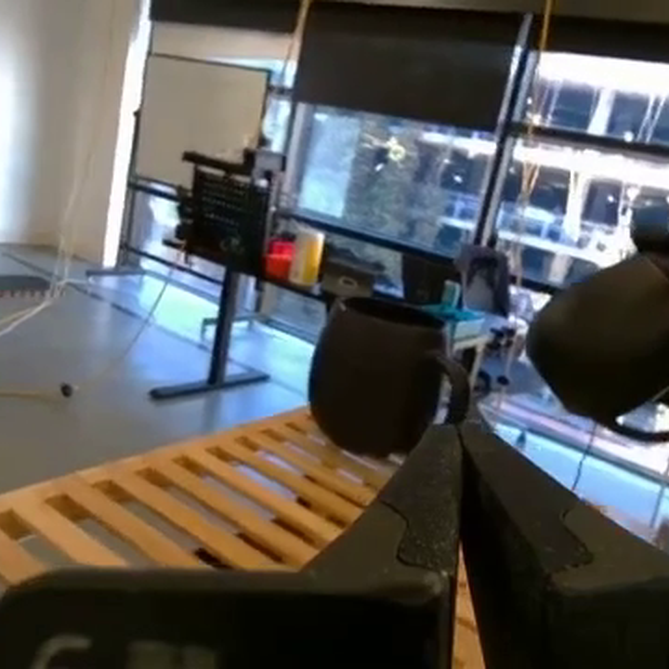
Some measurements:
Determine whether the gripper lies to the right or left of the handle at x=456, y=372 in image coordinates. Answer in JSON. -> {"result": "left"}
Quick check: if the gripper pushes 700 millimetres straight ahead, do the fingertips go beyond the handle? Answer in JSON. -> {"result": true}
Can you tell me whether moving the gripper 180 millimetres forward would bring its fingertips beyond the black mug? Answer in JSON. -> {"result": false}
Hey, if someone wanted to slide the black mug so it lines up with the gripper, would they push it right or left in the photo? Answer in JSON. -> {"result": "right"}
